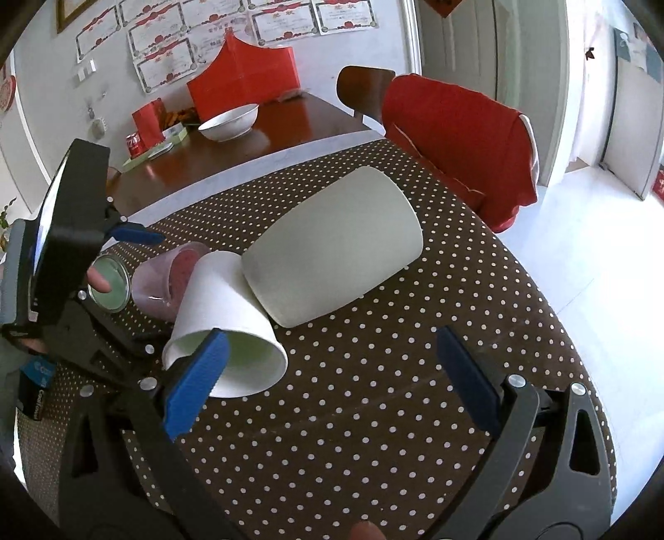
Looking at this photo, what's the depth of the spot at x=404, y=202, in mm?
Its depth is about 148 millimeters.

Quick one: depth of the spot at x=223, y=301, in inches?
Depth: 5.3 inches.

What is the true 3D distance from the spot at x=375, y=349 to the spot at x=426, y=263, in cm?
The distance is about 8.4 centimeters.

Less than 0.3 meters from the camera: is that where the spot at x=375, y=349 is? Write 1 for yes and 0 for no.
1

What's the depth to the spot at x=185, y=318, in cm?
The spot at x=185, y=318 sits about 12.3 centimeters away.

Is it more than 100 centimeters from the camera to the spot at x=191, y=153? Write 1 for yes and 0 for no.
0

